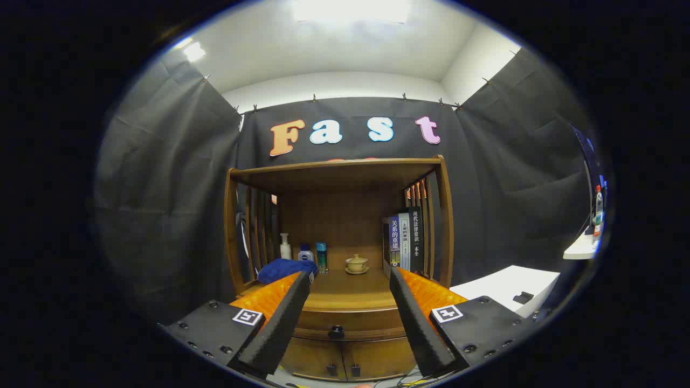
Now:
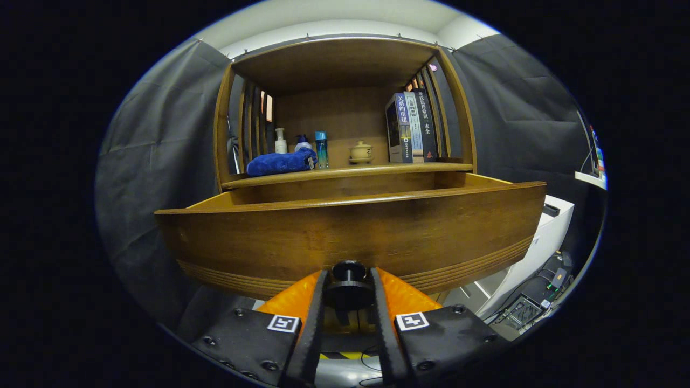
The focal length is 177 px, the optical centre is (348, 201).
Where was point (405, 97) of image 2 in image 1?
[399, 221]
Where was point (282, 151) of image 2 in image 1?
[287, 255]
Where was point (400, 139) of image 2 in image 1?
[390, 262]
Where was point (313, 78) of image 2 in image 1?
[315, 187]
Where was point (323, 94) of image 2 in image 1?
[325, 197]
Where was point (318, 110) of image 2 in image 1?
[320, 215]
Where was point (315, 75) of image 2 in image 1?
[317, 186]
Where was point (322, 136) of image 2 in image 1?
[323, 247]
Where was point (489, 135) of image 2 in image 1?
[488, 208]
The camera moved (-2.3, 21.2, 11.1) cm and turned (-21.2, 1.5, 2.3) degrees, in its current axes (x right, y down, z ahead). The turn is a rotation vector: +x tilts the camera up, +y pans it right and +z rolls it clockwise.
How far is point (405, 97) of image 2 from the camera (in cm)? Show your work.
In image 1: (399, 221)
Lens distortion: too large to triangulate
Depth by eye ≈ 41.5 cm
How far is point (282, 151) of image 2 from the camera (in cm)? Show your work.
In image 1: (287, 255)
Lens distortion: too large to triangulate
Depth by eye ≈ 59.6 cm
